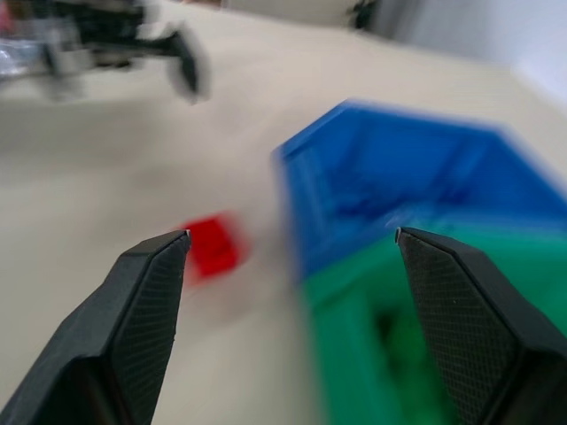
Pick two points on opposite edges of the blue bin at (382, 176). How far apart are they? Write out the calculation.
Physical span ≈ 16.9 cm
Opposite edges: (289, 196), (513, 150)
Span in pixels = √((513 - 289)² + (196 - 150)²) = 229 px
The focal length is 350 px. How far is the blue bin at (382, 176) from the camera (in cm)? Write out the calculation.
Depth = focal length × physical span / span in pixels = 350 × 16.9 / 229 = 25.8 cm
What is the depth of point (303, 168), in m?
0.245
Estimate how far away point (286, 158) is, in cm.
26.4
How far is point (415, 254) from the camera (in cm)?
9.1
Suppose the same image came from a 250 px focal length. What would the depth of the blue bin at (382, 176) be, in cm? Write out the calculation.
Depth = focal length × physical span / span in pixels = 250 × 16.9 / 229 = 18.4 cm
